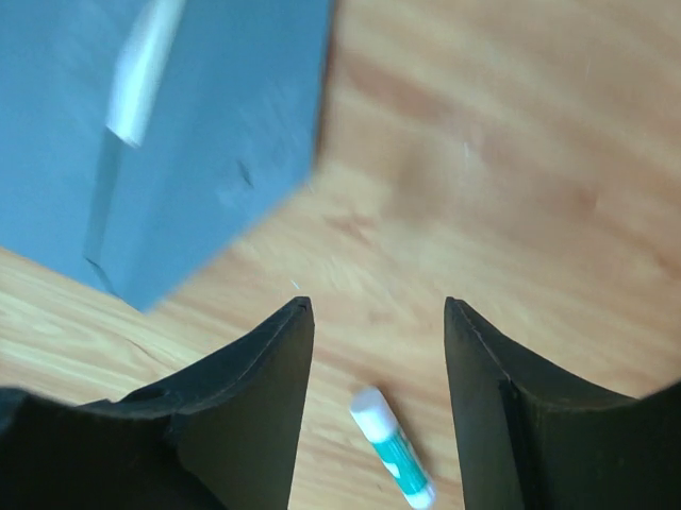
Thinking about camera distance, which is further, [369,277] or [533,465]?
[369,277]

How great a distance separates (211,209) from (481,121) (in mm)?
129

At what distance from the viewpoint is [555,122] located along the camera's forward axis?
7.60 inches

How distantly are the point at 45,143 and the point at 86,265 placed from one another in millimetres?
60

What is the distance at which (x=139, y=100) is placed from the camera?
202 mm

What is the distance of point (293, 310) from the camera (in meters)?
0.128

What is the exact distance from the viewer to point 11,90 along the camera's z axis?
0.675 feet

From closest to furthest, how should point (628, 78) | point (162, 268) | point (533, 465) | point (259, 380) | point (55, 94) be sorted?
1. point (533, 465)
2. point (259, 380)
3. point (628, 78)
4. point (55, 94)
5. point (162, 268)

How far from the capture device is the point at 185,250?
22.7 centimetres

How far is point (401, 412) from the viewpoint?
266mm

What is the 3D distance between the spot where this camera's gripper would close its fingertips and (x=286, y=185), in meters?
0.077

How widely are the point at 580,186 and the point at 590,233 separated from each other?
0.025 metres

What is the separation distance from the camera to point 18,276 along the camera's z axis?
0.246 meters

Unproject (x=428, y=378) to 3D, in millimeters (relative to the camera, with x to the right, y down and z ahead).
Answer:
(50, 70, 255)

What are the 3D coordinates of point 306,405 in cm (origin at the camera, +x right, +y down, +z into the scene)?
(-1.9, 8.7, 26.8)

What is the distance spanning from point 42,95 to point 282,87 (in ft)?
0.342

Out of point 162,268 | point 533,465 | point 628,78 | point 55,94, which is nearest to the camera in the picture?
point 533,465

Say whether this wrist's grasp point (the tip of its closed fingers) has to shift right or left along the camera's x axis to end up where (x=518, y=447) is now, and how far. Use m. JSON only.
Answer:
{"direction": "right", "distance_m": 0.020}

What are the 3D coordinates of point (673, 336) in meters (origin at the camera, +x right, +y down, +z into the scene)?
(0.180, 0.044, 0.232)

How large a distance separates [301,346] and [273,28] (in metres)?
0.131

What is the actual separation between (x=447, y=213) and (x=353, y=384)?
0.113 meters

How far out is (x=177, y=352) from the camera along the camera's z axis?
0.850ft

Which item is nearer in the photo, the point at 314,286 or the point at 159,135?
the point at 159,135

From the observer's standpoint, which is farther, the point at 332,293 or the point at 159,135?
the point at 332,293

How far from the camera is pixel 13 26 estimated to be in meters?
0.195

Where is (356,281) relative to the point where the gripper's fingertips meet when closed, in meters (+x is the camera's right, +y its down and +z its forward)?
(0.002, -0.004, 0.083)

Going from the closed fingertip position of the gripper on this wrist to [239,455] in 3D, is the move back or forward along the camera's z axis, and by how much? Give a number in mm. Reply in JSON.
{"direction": "back", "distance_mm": 74}
